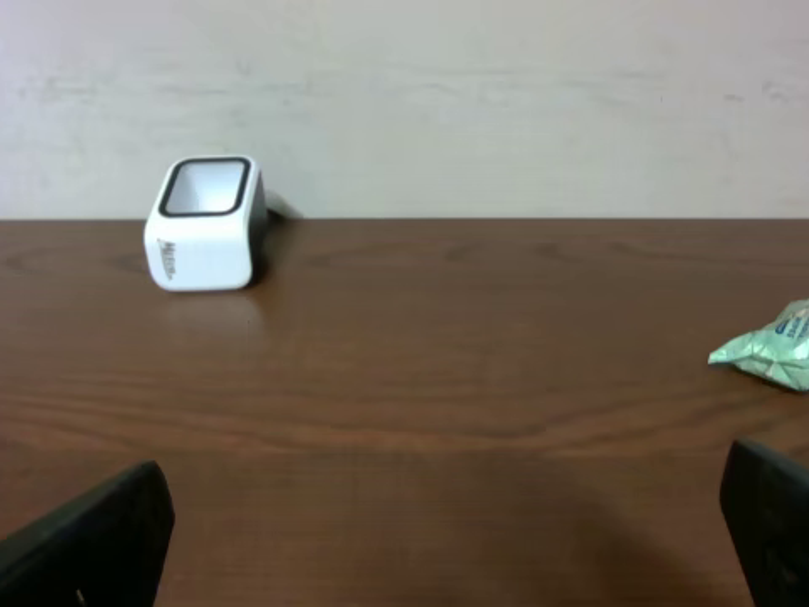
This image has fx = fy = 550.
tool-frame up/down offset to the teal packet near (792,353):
Down by 10.3 centimeters
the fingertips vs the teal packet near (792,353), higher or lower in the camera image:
Lower
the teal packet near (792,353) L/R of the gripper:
Right
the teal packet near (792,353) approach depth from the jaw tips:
23.1 centimeters
